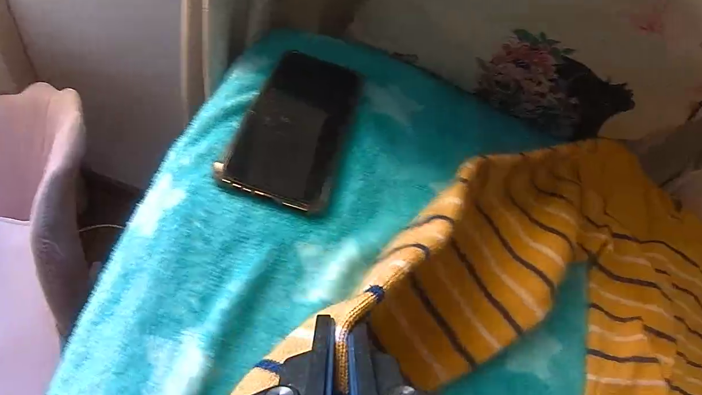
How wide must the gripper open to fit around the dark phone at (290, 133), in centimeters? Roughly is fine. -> 7
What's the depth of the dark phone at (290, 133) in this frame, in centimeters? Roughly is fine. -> 25
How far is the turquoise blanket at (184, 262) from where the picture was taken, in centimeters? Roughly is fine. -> 19
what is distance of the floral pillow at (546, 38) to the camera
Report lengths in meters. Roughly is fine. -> 0.21
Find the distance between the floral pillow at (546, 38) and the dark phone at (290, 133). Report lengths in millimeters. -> 217
